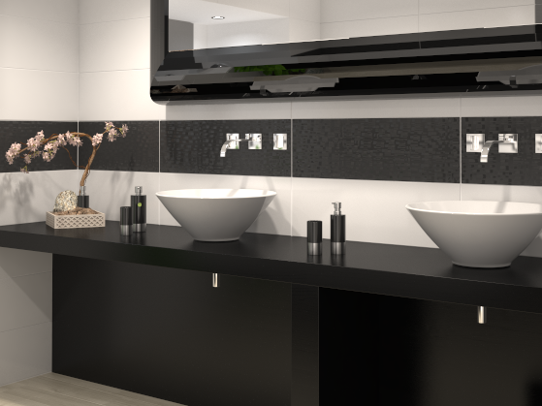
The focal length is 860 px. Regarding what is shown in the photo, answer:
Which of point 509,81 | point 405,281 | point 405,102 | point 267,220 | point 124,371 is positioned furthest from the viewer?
point 124,371

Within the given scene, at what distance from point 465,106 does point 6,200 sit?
2.48 m

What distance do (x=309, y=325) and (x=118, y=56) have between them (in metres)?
2.15

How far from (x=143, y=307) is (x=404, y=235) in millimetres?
1467

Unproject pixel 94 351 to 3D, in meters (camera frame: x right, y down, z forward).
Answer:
(-0.95, 0.79, 4.71)

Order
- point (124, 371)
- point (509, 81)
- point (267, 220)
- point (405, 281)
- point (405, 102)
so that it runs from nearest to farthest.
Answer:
point (405, 281) < point (509, 81) < point (405, 102) < point (267, 220) < point (124, 371)

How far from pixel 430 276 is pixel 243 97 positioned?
4.86ft

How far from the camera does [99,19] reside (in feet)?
15.8

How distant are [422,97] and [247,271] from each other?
104cm

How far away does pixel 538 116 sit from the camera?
11.1 feet

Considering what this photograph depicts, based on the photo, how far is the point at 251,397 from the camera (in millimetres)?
4097

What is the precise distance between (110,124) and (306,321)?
6.63ft

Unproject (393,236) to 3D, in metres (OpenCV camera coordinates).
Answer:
(0.54, 0.15, 3.81)

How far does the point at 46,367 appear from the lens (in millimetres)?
4887

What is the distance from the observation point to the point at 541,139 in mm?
3347

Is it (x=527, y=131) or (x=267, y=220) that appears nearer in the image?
(x=527, y=131)

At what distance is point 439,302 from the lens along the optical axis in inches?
138

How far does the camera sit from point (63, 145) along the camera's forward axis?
4880 millimetres

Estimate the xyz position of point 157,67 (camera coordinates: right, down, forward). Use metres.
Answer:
(-0.57, -0.68, 4.24)

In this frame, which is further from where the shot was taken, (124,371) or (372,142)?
(124,371)

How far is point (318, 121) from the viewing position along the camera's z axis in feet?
13.1

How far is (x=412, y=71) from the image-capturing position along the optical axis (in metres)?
3.45
